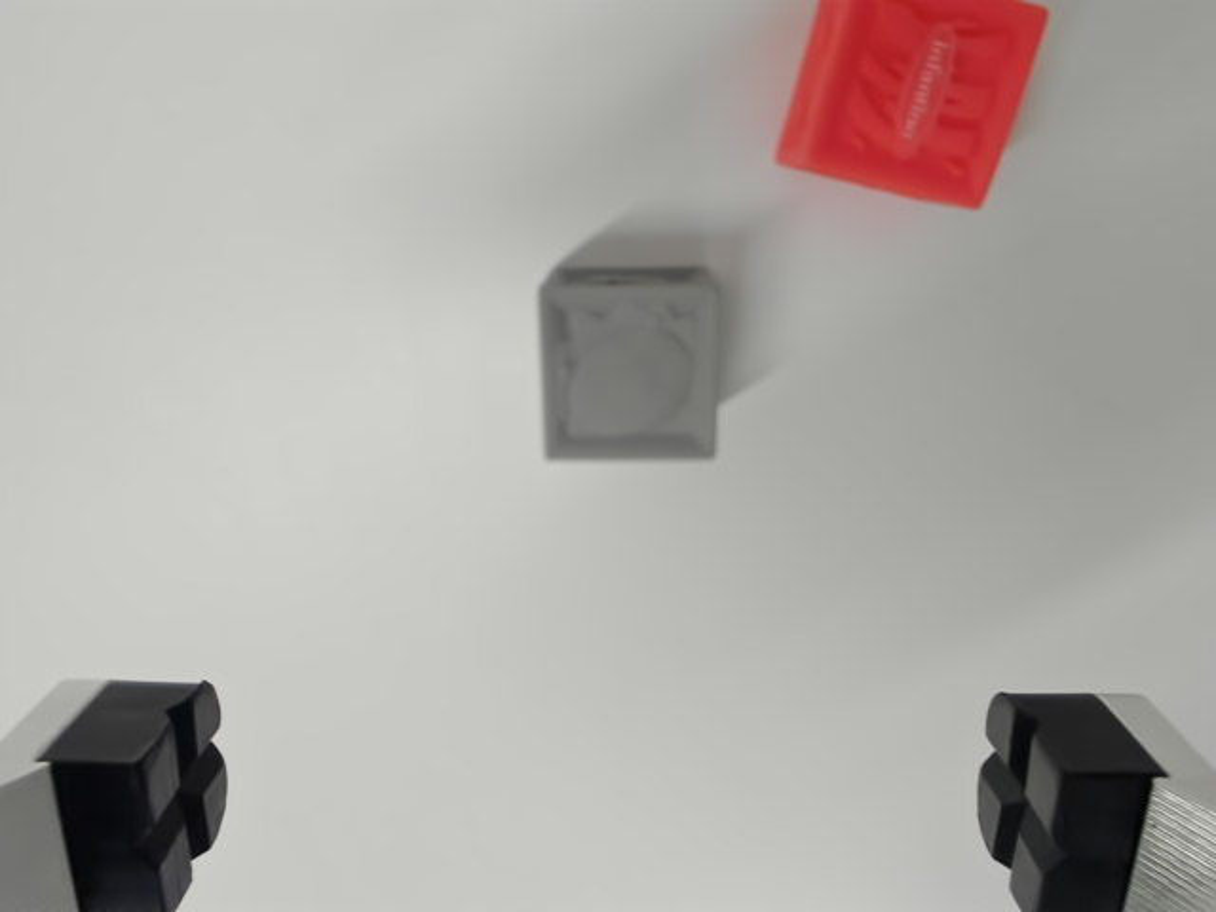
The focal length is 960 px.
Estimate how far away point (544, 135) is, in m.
0.32
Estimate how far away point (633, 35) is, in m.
0.31
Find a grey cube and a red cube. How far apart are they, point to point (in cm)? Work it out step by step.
Grey cube: pixel (627, 333), depth: about 28.9 cm
Red cube: pixel (905, 105), depth: about 26.8 cm
Difference across the image: about 9.7 cm
Depth difference = 28.9 - 26.8 = 2.1 cm
Total distance = sqrt(difference across the image^2 + depth difference^2) = sqrt(9.7^2 + 2.1^2) = 9.9 cm
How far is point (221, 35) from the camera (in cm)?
31.4
